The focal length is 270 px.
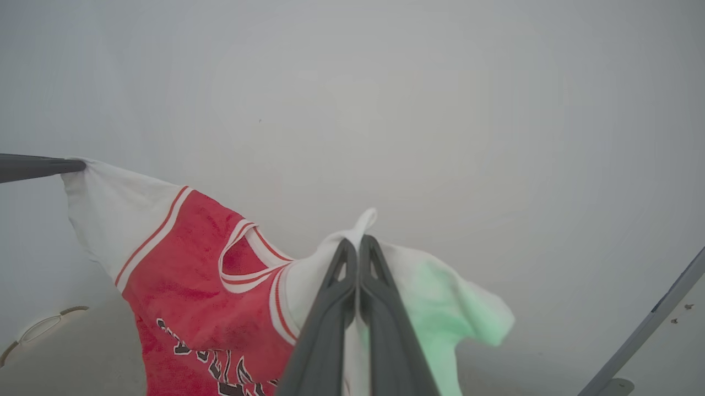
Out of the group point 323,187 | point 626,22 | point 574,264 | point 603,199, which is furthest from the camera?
point 323,187

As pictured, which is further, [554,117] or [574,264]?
[574,264]

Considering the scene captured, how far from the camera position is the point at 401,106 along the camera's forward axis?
0.454 meters

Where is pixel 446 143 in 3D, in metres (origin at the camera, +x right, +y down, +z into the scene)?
(0.155, -0.086, 0.448)

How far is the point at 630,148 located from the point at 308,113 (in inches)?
19.69

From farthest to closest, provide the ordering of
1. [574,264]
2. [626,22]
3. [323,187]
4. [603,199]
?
[323,187] → [574,264] → [603,199] → [626,22]

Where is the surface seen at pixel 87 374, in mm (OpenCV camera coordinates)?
(-440, 298, 428)

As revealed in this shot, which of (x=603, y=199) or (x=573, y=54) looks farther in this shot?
(x=603, y=199)

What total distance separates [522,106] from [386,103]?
201 millimetres

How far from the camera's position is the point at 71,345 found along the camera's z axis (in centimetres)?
47.4

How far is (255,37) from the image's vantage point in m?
0.509

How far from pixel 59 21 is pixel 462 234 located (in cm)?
97.5

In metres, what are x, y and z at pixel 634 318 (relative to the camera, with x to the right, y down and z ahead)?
(0.472, 0.205, 0.434)

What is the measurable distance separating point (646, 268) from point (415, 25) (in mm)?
509

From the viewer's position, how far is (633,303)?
0.426m

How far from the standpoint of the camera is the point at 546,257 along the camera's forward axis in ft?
1.495

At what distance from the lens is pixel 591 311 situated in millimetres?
460

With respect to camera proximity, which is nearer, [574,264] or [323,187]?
[574,264]

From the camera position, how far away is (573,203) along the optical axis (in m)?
0.407

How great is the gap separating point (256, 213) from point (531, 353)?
27.07 inches

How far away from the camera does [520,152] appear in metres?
0.410

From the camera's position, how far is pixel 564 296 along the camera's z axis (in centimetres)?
46.9

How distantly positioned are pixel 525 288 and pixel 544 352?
0.161 metres
